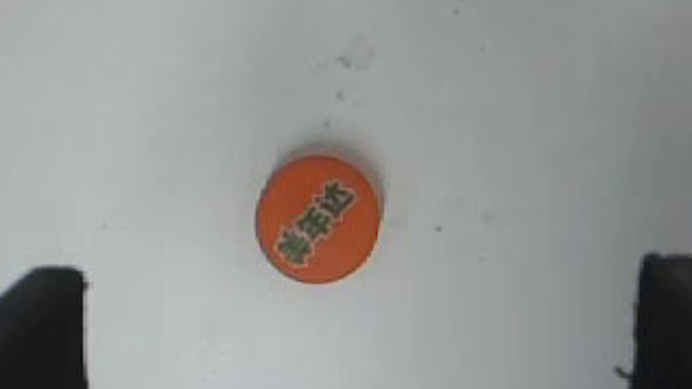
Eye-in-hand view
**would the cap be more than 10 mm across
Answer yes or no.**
Yes.

